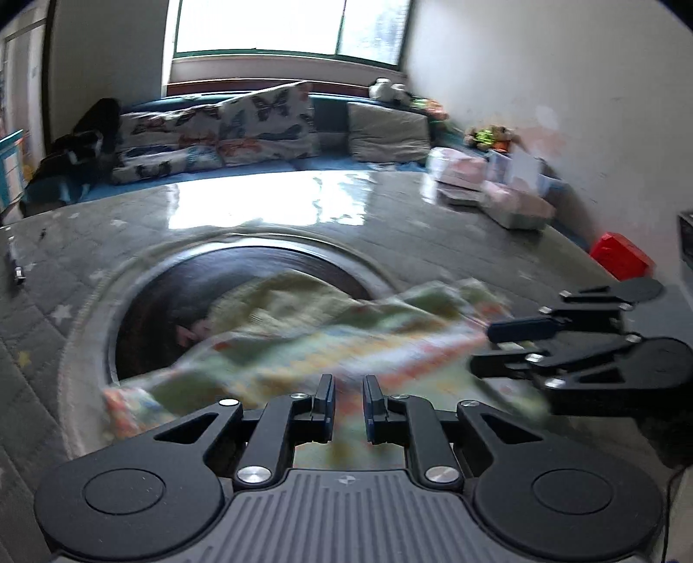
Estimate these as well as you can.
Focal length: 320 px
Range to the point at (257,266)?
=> 30.7cm
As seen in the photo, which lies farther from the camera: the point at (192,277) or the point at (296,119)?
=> The point at (296,119)
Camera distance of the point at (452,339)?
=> 24.2cm
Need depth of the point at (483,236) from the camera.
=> 44.8cm
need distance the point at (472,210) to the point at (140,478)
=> 58.5cm
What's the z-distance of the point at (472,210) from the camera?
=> 53.0cm
